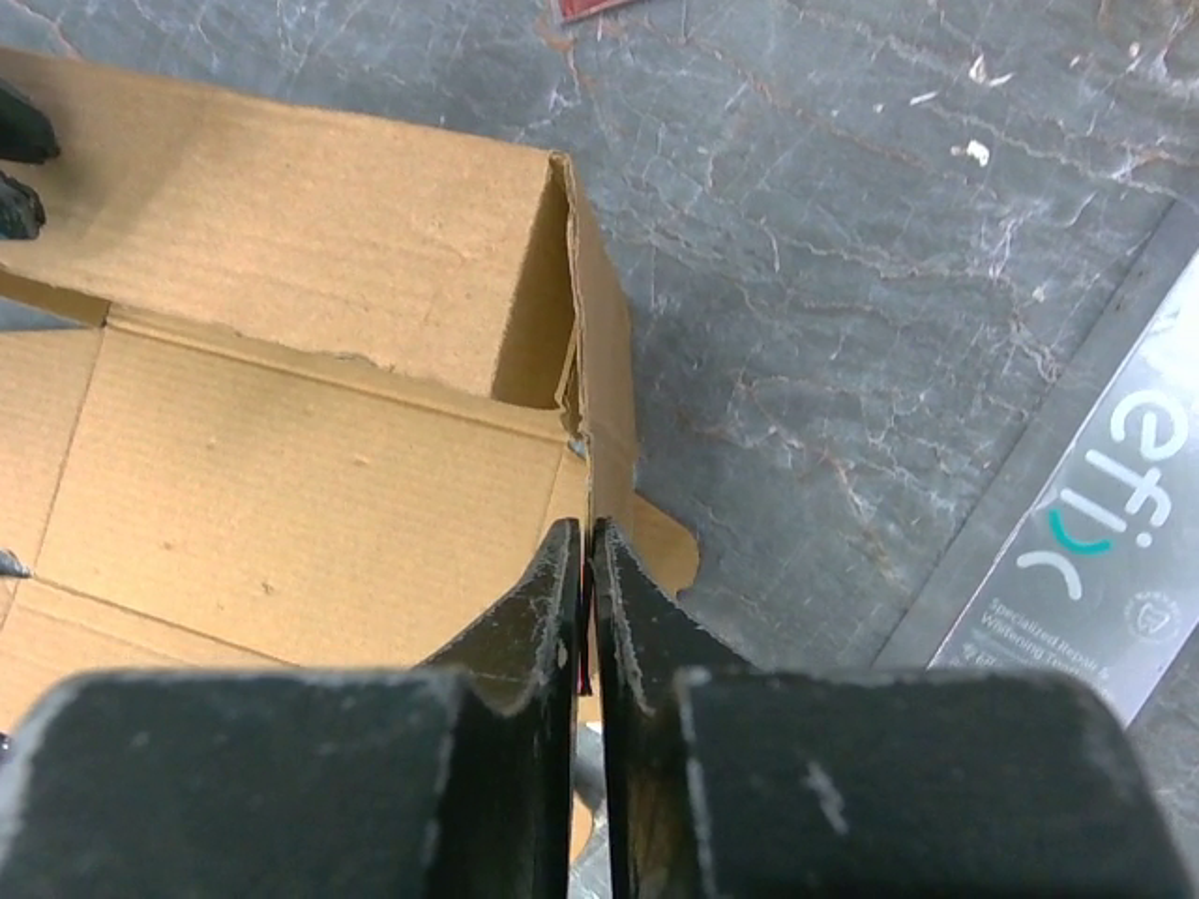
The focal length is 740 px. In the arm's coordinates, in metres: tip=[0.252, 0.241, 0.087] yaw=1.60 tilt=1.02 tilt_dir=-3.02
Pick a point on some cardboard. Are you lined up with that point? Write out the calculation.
Cardboard: pixel (296, 454)
Spot straight below the gripper: (624, 541)
Offset right in the image ~ -0.106 m
Offset up in the image ~ 0.029 m
Image right, in the arm's axes = (cos(yaw), sin(yaw)) = (cos(1.60), sin(1.60)) = (-0.029, 1.000)
Image up, in the arm's axes = (-sin(yaw), cos(yaw)) = (-1.000, -0.029)
Move = offset right * image right + offset up * image up = -0.106 * (-0.029, 1.000) + 0.029 * (-1.000, -0.029) = (-0.026, -0.107) m
New position = tip + move = (0.252, 0.241) + (-0.026, -0.107) = (0.226, 0.134) m
Length of the move = sqrt((-0.026)**2 + (-0.107)**2) = 0.110 m
Lined up (within 0.02 m)? 0.110 >= 0.02, so no
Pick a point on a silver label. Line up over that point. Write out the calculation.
Silver label: pixel (1089, 594)
Spot straight below the gripper: (624, 541)
Offset right in the image ~ 0.112 m
Offset up in the image ~ -0.014 m
Image right, in the arm's axes = (cos(yaw), sin(yaw)) = (cos(1.60), sin(1.60)) = (-0.029, 1.000)
Image up, in the arm's axes = (-sin(yaw), cos(yaw)) = (-1.000, -0.029)
Move = offset right * image right + offset up * image up = 0.112 * (-0.029, 1.000) + (-0.014) * (-1.000, -0.029) = (0.011, 0.112) m
New position = tip + move = (0.252, 0.241) + (0.011, 0.112) = (0.263, 0.353) m
Length of the move = sqrt(0.011**2 + 0.112**2) = 0.113 m
Lined up already (within 0.02 m)? 0.113 >= 0.02, so no
